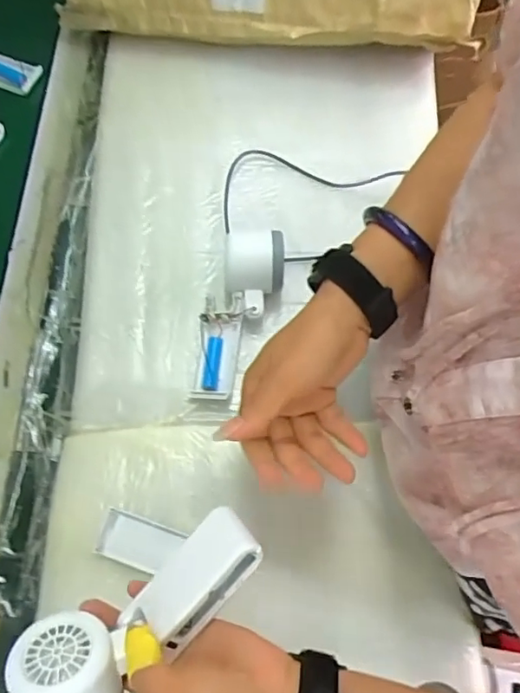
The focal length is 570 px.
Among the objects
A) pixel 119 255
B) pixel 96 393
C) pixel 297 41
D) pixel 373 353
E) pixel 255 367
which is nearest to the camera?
pixel 255 367

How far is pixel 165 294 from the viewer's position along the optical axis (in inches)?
21.97

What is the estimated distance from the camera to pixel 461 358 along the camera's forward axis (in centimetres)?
29.3

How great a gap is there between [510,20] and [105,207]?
15.75 inches

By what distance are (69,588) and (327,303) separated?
314 millimetres

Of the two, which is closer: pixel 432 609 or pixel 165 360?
pixel 432 609

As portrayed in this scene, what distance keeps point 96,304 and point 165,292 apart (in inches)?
2.70

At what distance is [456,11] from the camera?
2.034 feet

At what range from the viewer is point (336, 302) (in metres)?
0.369

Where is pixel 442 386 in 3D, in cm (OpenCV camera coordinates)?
(9.7, 2.2, 30.6)

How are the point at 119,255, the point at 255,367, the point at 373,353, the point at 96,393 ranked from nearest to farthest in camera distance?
the point at 255,367
the point at 373,353
the point at 96,393
the point at 119,255

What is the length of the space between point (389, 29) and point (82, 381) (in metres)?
0.493

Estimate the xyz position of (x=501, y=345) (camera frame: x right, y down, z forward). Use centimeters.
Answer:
(11.4, -0.1, 27.4)

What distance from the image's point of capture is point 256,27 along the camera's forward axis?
632 mm

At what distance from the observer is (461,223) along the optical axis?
284mm

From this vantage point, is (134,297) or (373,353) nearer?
(373,353)

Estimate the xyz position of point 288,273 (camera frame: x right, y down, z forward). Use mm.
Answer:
(28, -74, 576)

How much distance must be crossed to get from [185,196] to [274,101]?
0.161m

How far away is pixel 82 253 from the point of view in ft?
1.892

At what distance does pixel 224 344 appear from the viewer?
52.4 cm

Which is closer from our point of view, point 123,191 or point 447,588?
point 447,588

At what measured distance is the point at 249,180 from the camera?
2.009 ft

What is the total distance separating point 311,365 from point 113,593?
0.257 m
